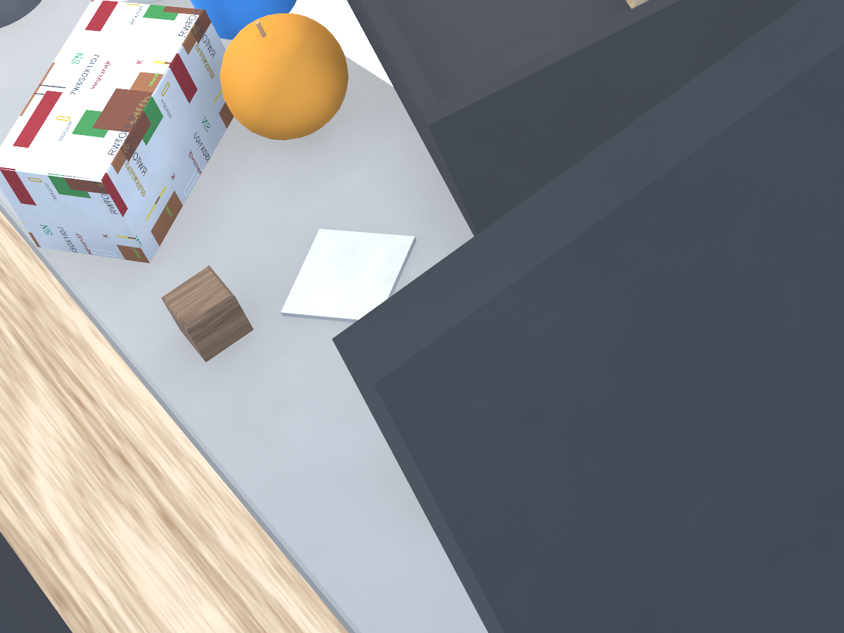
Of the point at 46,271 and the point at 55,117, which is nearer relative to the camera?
the point at 55,117

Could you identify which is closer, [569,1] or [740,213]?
[740,213]

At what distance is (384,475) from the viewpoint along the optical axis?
4.376ft

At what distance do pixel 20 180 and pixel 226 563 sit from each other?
3.327 ft

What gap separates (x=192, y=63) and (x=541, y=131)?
0.244m

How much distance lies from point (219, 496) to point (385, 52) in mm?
1146

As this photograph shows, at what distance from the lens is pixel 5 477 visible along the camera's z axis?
257.8cm

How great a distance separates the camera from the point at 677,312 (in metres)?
0.701

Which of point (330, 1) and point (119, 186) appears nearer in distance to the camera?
point (119, 186)

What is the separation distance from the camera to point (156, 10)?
4.922 ft

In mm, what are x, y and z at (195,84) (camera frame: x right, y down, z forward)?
(-122, -124, 1491)

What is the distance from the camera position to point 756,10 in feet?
4.339

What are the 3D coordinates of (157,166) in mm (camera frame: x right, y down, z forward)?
(-140, -79, 1469)

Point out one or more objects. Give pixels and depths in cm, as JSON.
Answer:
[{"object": "block", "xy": [207, 314], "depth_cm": 139.8}, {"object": "tile", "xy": [347, 275], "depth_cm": 142.1}]

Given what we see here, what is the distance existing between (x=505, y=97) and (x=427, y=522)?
203mm

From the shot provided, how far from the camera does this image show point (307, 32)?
4.812 ft

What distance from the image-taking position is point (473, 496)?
697mm

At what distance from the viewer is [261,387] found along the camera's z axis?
139.5 centimetres
